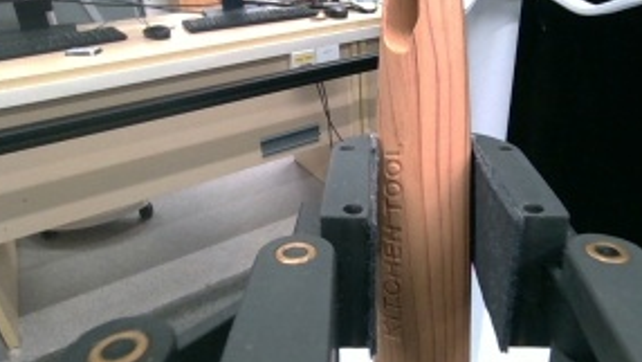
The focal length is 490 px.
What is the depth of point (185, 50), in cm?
129.8
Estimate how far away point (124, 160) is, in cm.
131.7
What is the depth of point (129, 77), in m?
1.202
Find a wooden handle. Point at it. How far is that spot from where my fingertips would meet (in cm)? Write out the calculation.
Where the fingertips would meet: pixel (412, 180), depth ≈ 11.4 cm
Wooden handle: pixel (420, 360), depth ≈ 9.7 cm
Forward = object depth - fingertip depth = 9.7 - 11.4 = -1.7 cm
Right of the fingertips ≈ 0.0 cm
Down from the fingertips ≈ 3.5 cm
Straight-line distance = √(forward² + right² + down²) = √((-1.7)² + 0.0² + 3.5²) = 3.9 cm
